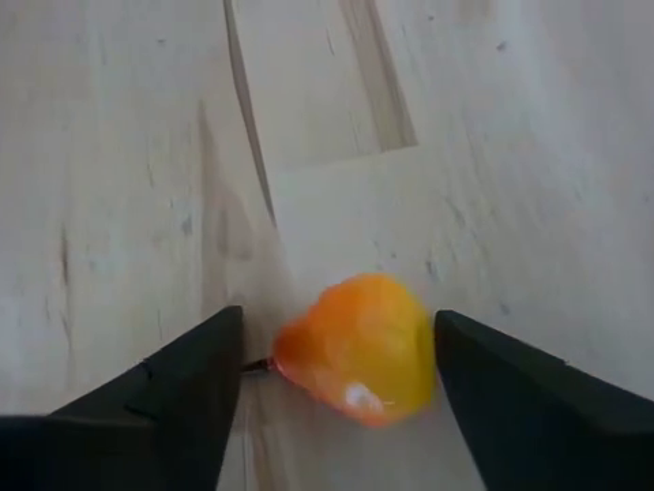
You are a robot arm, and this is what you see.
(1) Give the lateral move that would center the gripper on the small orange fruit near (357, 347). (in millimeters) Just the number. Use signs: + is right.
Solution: 1
